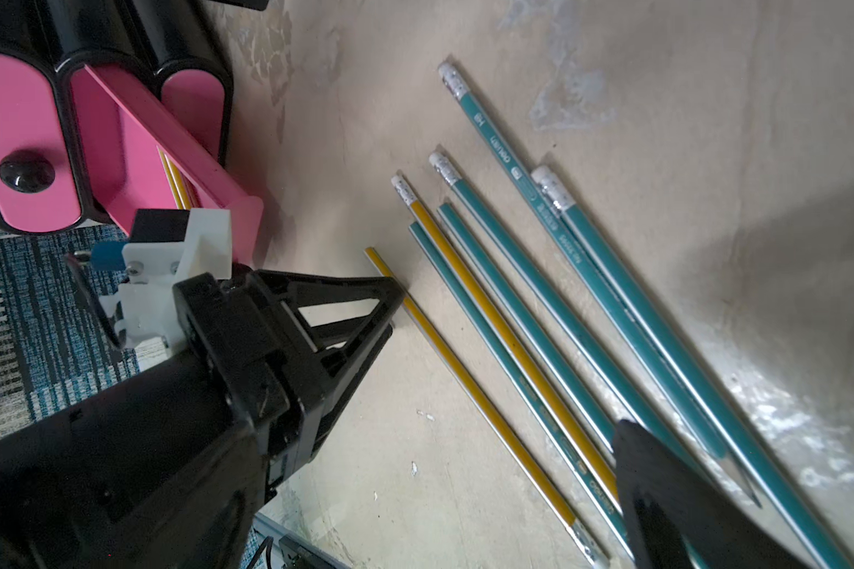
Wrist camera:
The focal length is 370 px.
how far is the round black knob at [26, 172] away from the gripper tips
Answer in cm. The distance from the fingertips to the round black knob at [26, 172] is 38.7 cm.
